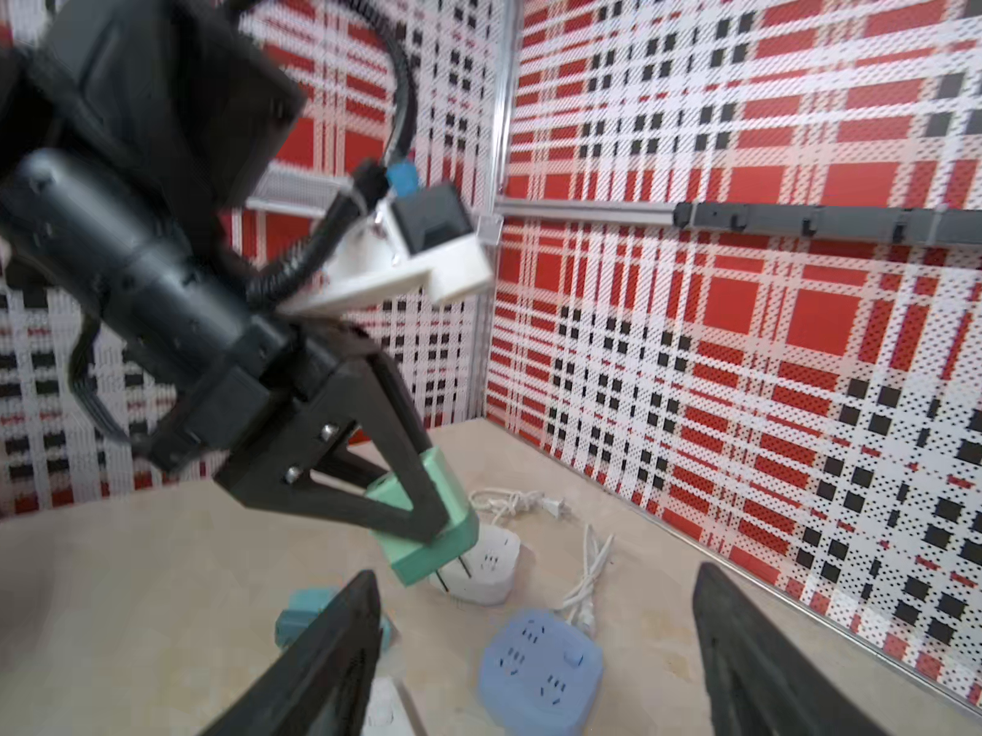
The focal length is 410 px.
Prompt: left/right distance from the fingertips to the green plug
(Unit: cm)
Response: left by 5.1 cm

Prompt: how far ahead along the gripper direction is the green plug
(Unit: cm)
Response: 7.0 cm

